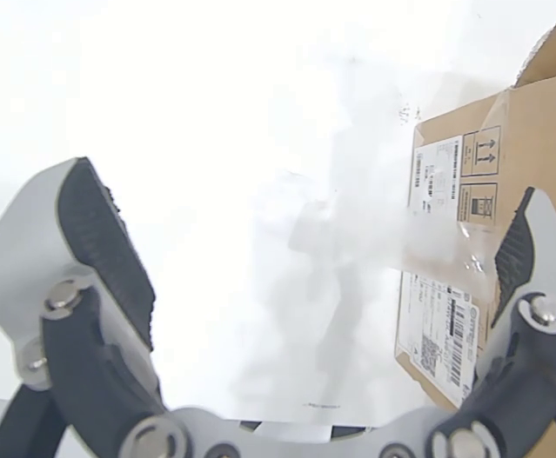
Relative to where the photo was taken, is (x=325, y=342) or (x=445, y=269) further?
(x=325, y=342)

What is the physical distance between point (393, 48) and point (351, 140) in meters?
0.105

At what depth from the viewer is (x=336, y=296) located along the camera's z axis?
0.415 m

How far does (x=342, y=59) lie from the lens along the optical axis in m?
0.391

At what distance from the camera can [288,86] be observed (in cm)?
39.0

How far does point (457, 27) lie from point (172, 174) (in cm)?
32.6

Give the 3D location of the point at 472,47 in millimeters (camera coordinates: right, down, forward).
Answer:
(204, -190, 400)

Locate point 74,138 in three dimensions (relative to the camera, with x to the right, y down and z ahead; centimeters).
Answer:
(-18.3, -8.1, 37.9)

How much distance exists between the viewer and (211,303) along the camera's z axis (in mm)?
405

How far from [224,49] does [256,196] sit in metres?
0.143

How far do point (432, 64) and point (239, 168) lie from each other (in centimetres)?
22.4

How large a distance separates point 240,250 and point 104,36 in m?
0.233

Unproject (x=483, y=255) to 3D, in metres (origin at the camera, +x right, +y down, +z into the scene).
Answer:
(0.138, 0.019, 0.273)

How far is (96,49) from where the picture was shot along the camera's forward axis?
0.372 meters

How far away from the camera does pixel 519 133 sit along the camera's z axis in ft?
0.779

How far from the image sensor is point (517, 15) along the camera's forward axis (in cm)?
40.0

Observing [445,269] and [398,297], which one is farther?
[398,297]

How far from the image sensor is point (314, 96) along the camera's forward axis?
39.3cm

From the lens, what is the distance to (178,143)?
38.7 centimetres

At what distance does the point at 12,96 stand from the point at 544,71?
0.427 metres
